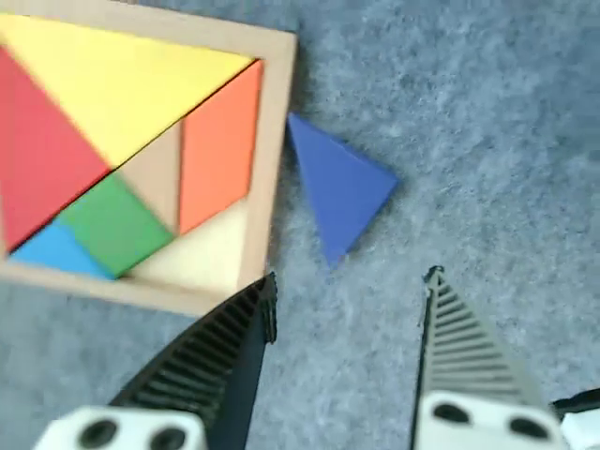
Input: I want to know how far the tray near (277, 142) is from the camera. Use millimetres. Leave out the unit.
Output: 153
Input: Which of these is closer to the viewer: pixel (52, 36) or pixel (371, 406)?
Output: pixel (52, 36)
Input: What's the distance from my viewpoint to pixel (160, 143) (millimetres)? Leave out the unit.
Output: 156
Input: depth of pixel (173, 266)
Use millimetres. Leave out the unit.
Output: 184
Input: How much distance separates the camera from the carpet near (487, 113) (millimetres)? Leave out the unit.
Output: 149
